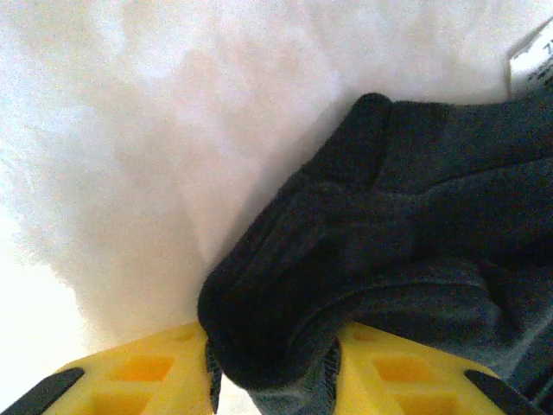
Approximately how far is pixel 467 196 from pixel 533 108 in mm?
28

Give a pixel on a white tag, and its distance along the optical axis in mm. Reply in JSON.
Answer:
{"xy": [534, 61], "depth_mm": 90}

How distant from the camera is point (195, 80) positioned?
0.210 ft

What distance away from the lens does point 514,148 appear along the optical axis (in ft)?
0.287

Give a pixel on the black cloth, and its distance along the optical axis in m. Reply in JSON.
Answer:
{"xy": [416, 217], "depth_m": 0.085}

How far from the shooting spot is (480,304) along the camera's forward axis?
8.4 centimetres

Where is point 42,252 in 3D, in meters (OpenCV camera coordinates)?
(-0.046, 0.009, 0.068)

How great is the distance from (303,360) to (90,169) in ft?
0.195

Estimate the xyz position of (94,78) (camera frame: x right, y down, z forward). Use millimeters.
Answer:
(-31, -23, 58)

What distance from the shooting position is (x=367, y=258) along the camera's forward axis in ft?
0.269

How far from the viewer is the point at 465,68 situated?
0.275ft

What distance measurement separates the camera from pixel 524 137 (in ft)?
0.286

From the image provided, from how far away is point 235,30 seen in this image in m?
0.063

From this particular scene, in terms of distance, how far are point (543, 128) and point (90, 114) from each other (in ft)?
0.350

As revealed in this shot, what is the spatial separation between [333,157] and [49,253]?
6.3cm

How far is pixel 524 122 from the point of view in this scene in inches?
3.40
